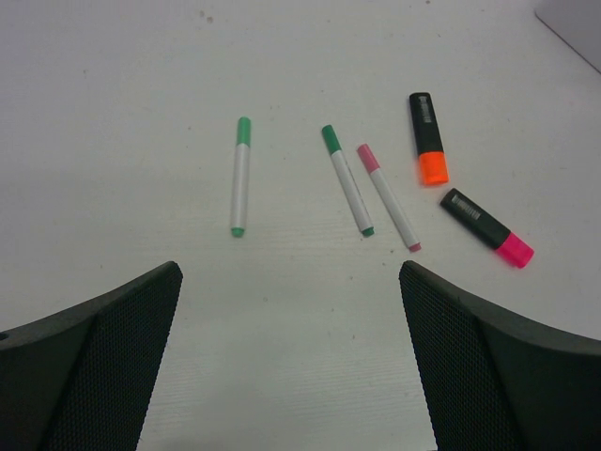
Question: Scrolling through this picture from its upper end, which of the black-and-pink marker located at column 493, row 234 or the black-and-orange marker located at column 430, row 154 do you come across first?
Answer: The black-and-orange marker.

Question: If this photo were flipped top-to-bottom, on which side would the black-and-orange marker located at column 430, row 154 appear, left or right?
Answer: Right.

